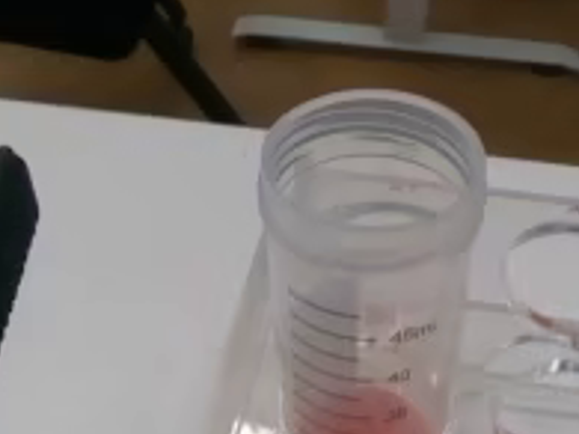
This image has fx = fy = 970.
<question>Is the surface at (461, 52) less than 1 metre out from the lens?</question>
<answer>No.</answer>
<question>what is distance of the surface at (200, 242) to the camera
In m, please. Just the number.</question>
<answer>0.291</answer>
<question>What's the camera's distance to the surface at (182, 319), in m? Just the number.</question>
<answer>0.268</answer>
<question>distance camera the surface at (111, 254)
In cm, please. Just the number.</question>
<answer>28.7</answer>
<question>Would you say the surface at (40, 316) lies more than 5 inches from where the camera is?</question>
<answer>Yes.</answer>
